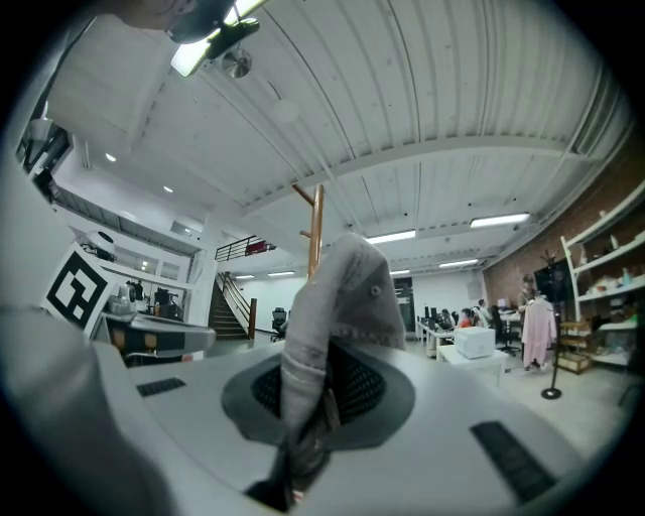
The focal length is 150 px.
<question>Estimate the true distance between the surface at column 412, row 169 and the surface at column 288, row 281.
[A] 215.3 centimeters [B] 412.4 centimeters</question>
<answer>[B]</answer>
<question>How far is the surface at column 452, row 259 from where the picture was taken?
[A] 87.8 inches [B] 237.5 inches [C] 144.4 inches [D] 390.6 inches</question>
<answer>[C]</answer>
